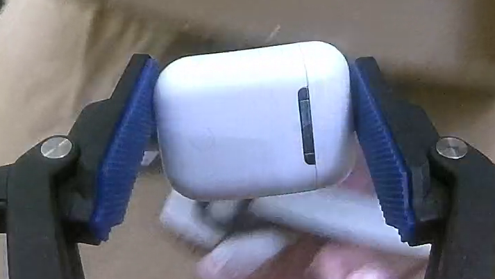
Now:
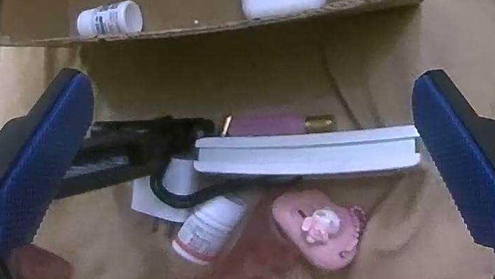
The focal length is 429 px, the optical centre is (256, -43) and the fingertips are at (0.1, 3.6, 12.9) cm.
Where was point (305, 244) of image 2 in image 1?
out of view
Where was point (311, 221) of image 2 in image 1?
[349, 276]
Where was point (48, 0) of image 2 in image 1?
out of view
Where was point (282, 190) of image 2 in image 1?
[326, 238]
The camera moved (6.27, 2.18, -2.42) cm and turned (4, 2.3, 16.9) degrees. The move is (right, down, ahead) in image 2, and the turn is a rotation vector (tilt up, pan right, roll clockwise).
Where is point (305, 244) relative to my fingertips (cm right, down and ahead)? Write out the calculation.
Same point in image 1: out of view, so can't triangulate
Depth by eye ~ 18.6 cm
Right of the camera ~ 2.6 cm
Down from the camera ~ 14.9 cm
Offset = (right, down, depth) - fingertips = (2.6, 14.9, 18.6) - (0.1, 3.6, 12.9) = (2.5, 11.3, 5.7) cm
Between the fingers? no
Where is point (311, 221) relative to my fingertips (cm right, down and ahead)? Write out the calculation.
Same point in image 1: (349, 276)
Lens distortion: too large to triangulate
Depth by eye ~ 19.1 cm
Right of the camera ~ 2.9 cm
Down from the camera ~ 13.7 cm
Offset = (right, down, depth) - fingertips = (2.9, 13.7, 19.1) - (0.1, 3.6, 12.9) = (2.8, 10.1, 6.2) cm
Between the fingers? no
